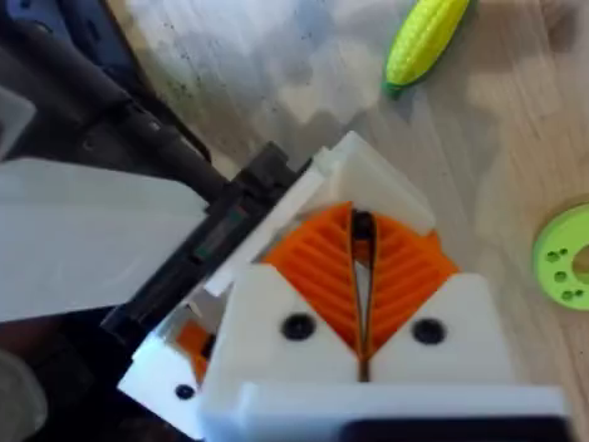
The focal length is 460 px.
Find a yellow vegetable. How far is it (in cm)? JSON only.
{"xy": [426, 35], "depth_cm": 29.8}
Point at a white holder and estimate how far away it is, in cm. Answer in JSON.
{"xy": [366, 170], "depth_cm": 18.3}
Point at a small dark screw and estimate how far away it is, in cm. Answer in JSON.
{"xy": [362, 226], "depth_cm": 18.5}
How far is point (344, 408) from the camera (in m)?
0.10
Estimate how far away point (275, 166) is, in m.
0.20
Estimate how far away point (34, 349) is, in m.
1.27
